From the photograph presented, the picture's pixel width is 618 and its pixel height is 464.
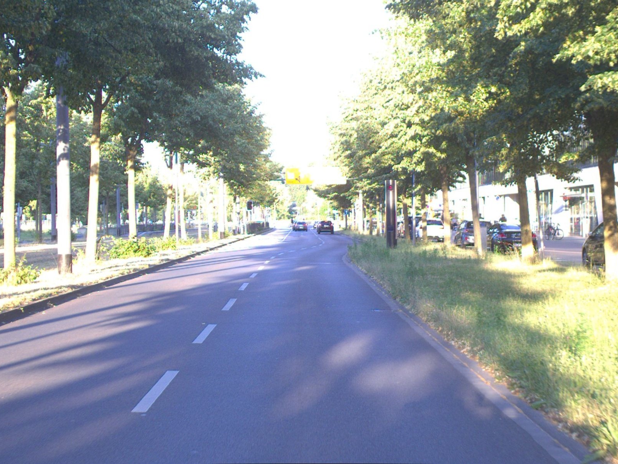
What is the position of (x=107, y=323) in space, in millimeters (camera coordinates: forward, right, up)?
(18643, -2834, -1285)

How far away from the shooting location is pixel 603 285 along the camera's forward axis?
26.1 metres

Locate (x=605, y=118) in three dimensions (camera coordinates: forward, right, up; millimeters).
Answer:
(26422, 5925, 2256)

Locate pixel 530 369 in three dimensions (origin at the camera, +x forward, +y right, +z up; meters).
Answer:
(11.58, 1.94, -1.19)

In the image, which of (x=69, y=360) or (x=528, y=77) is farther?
(x=528, y=77)

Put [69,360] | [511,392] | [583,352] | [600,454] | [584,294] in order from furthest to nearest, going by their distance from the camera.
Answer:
[584,294] > [69,360] > [583,352] > [511,392] > [600,454]

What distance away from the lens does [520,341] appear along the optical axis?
13.9 metres

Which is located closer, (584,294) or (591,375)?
(591,375)

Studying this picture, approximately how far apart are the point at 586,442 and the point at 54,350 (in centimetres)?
769

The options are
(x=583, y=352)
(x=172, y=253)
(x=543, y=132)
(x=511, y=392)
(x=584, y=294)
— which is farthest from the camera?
(x=172, y=253)

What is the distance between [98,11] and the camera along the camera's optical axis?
2609 centimetres

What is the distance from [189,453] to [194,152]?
57619 millimetres

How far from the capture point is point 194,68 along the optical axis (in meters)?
36.6

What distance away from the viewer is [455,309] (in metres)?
19.5

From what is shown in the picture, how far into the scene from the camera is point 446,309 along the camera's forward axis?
766 inches

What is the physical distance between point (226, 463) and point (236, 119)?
48.6m

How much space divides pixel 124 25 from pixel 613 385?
17.8 metres

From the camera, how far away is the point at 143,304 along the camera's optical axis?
2213 centimetres

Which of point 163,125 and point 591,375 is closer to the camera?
point 591,375

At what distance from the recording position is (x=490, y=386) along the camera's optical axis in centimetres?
1213

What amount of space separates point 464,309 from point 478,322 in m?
2.45

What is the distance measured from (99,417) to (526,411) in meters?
3.34

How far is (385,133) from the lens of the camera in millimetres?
53955
